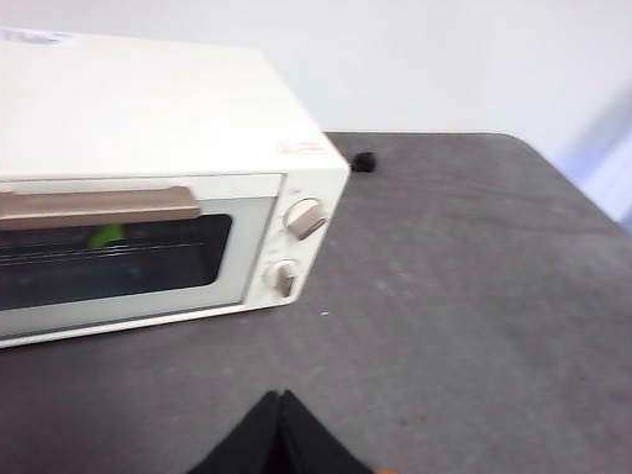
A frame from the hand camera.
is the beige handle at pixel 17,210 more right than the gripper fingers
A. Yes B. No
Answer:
B.
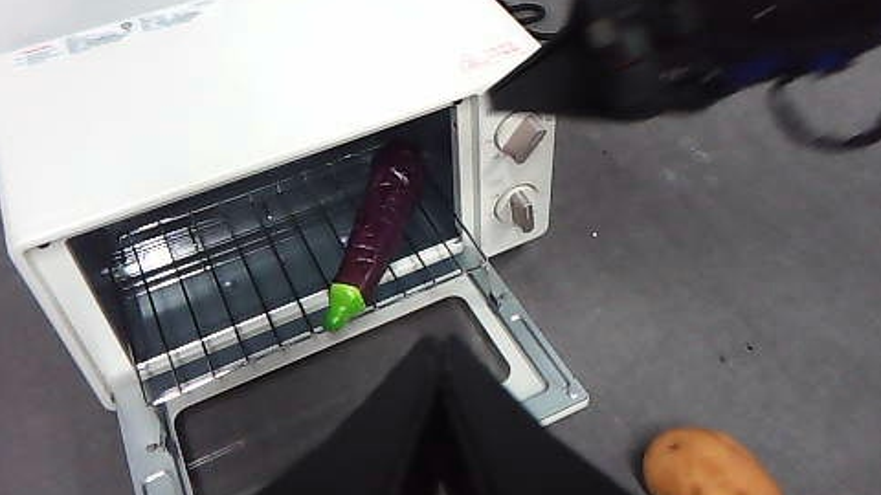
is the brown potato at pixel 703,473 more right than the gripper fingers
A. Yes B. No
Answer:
A.
